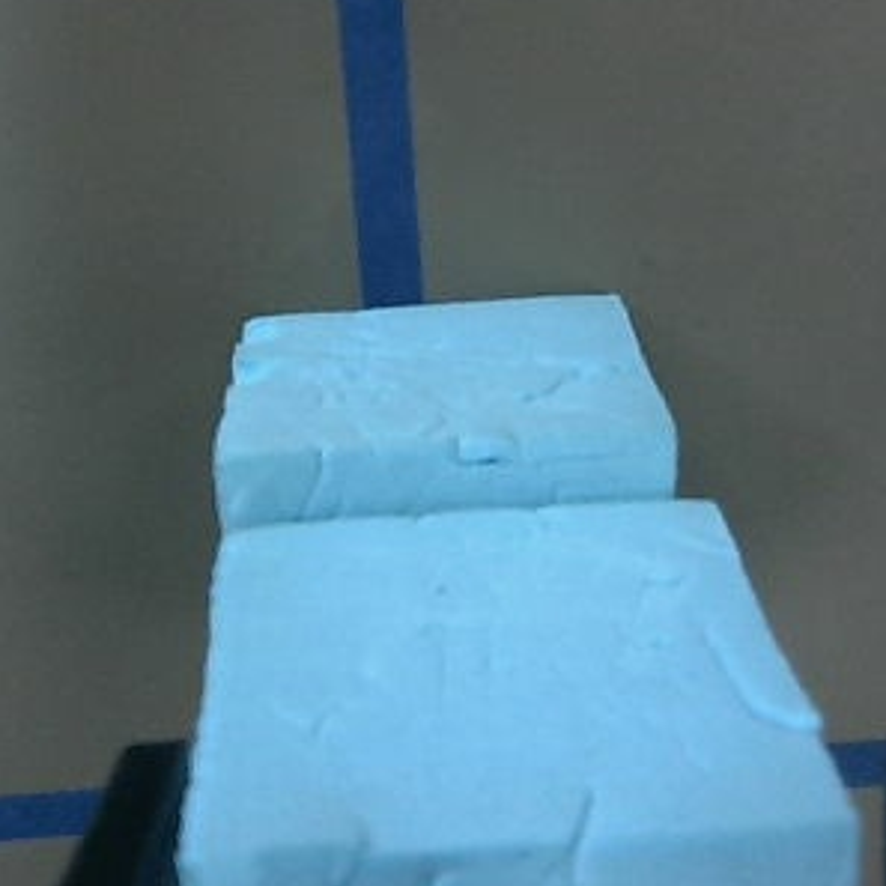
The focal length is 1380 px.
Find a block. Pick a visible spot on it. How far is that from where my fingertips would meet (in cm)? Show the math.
Where the fingertips would meet: pixel (532, 791), depth: about 16.0 cm
Block: pixel (514, 765), depth: about 13.0 cm
Forward = object depth - fingertip depth = 13.0 - 16.0 = -3.0 cm
Right of the fingertips: about -0.4 cm
Down from the fingertips: about -1.3 cm
Distance = sqrt(forward^2 + right^2 + down^2) = sqrt((-3.0)^2 + (-0.4)^2 + (-1.3)^2) = 3.3 cm
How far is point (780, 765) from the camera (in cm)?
12.8
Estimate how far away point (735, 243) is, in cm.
22.2
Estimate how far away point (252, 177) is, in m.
0.22
